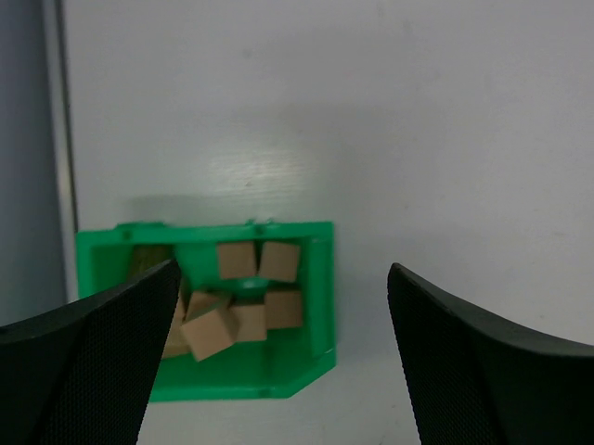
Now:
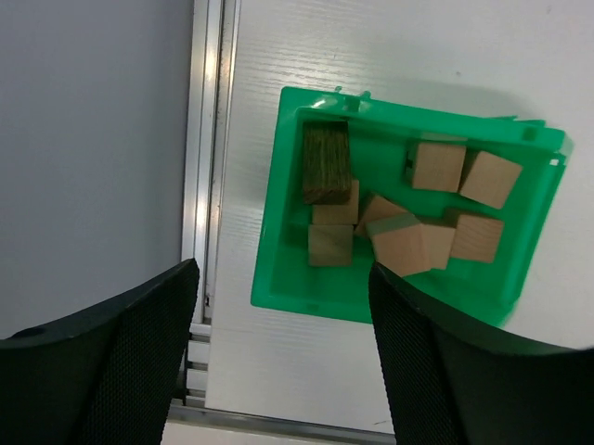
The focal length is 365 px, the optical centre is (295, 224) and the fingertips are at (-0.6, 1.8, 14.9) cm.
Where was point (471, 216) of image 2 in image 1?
[274, 292]
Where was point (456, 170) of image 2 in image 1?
[249, 259]
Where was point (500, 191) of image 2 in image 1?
[289, 268]
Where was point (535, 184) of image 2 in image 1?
[309, 259]
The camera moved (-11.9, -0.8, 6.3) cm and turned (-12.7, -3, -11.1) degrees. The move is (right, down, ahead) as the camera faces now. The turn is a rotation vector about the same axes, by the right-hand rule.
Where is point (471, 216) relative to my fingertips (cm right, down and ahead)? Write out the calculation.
Same point in image 1: (274, 292)
Lens distortion: small
Without the rotation = (274, 292) rotated by (12.7, 3, 11.1) degrees = (289, 207)
Parallax in x = 289 - 471 = -182 px
Pixels from centre = 289 - 295 = -6 px
Depth = (focal length * move right - pixels from centre * move ahead) / parallax = (365 * (-11.9) - (-6) * 6.3) / (-182) = (-4343.5 - (-37.8)) / (-182) = -4305.7 / (-182) = 23.7 cm
Right of the camera = (x - centre x) * depth / focal length = (471 - 295) * 23.7 / 365 = 11.4 cm
Down from the camera = (y - centre y) * depth / focal length = (216 - 224) * 23.7 / 365 = -0.5 cm
From the fingertips = (right, down, depth) - fingertips = (11.4, -0.5, 23.7) - (-0.6, 1.8, 14.9) = (12.0, -2.3, 8.8) cm
Between the fingers? no
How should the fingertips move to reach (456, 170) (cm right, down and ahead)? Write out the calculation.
Same point in image 1: (249, 259)
Lens distortion: small
Without the rotation = (249, 259) rotated by (12.7, 3, 11.1) degrees = (270, 171)
Parallax in x = 270 - 456 = -186 px
Pixels from centre = 270 - 295 = -25 px
Depth = (focal length * move right - pixels from centre * move ahead) / parallax = (365 * (-11.9) - (-25) * 6.3) / (-186) = (-4343.5 - (-157.5)) / (-186) = -4186 / (-186) = 22.5 cm
Right of the camera = (x - centre x) * depth / focal length = (456 - 295) * 22.5 / 365 = 9.9 cm
Down from the camera = (y - centre y) * depth / focal length = (170 - 224) * 22.5 / 365 = -3.3 cm
From the fingertips = (right, down, depth) - fingertips = (9.9, -3.3, 22.5) - (-0.6, 1.8, 14.9) = (10.5, -5.1, 7.6) cm
Between the fingers? no
